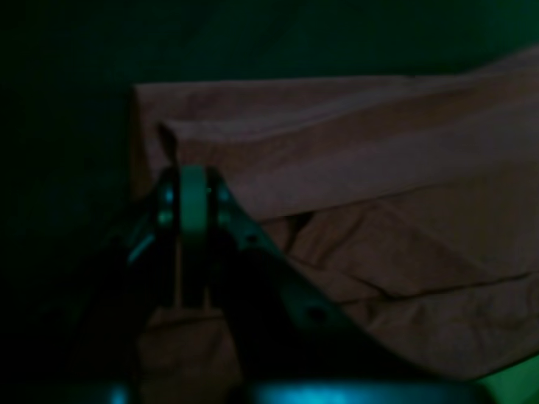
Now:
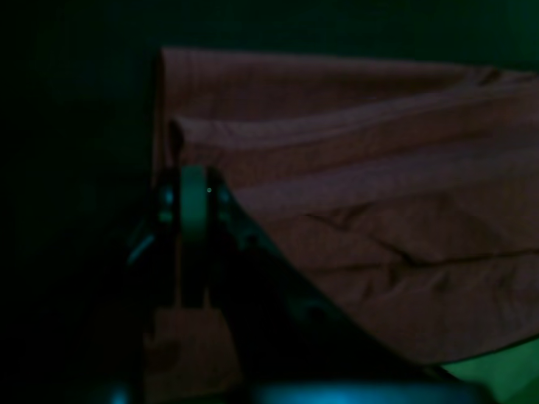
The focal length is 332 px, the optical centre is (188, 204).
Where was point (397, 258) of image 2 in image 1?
[374, 293]
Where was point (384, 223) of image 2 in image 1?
[358, 260]
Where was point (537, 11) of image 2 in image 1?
[492, 53]
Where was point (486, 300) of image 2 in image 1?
[466, 328]
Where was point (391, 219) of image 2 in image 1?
[365, 256]
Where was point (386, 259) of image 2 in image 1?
[363, 294]
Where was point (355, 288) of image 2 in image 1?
hidden
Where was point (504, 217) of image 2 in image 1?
[476, 247]
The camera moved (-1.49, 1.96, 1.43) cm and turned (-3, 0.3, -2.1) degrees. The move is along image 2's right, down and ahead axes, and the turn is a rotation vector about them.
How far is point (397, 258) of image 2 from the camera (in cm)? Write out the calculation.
Same point in image 1: (374, 293)
Lens distortion: small
With the camera's turn undone = (374, 293) rotated by (3, -0.3, 2.1) degrees = (366, 281)
Shift in x = 366 - 397 = -31 px
Pixels from centre = 366 - 188 = 178 px
Depth = (focal length * move right - pixels from centre * move ahead) / shift = (332 * (-1.49) - 178 * 1.43) / (-31) = (-494.68 - 254.54) / (-31) = -749.22 / (-31) = 24.2 cm
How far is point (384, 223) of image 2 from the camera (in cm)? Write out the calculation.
Same point in image 1: (358, 260)
Lens distortion: small
With the camera's turn undone = (358, 260) rotated by (3, -0.3, 2.1) degrees = (353, 248)
Shift in x = 353 - 384 = -31 px
Pixels from centre = 353 - 188 = 165 px
Depth = (focal length * move right - pixels from centre * move ahead) / shift = (332 * (-1.49) - 165 * 1.43) / (-31) = (-494.68 - 235.95) / (-31) = -730.63 / (-31) = 23.6 cm
